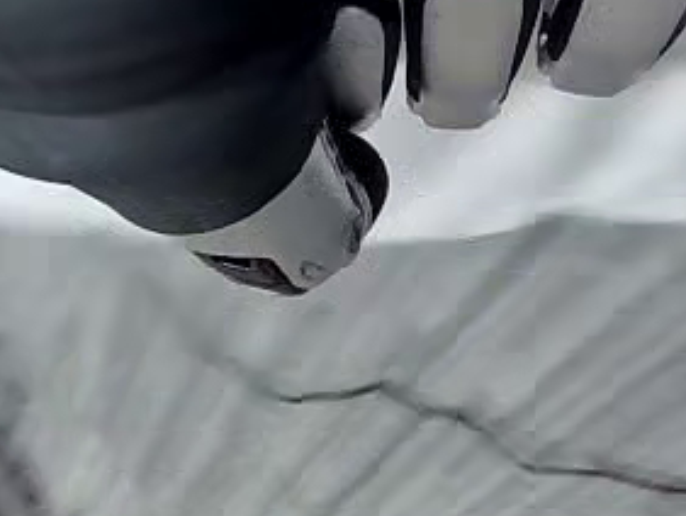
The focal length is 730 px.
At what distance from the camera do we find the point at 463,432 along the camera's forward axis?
0.878m

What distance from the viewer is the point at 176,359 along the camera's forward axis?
1.218 meters

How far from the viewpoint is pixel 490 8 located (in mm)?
99

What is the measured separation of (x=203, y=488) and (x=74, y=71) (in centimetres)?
132.9

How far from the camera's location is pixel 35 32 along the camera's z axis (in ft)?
0.192

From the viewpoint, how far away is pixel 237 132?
76mm

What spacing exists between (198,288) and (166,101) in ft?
3.430

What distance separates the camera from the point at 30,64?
0.061 meters

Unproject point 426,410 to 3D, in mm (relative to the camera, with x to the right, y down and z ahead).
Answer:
(103, 180, 900)

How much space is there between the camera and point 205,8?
6.0cm

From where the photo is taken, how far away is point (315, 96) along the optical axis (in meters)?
0.084

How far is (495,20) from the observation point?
10.1cm

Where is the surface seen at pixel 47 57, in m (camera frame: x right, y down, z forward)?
(-0.024, -0.017, 0.060)

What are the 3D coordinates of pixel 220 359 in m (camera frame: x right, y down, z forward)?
(-0.181, 0.148, 1.125)
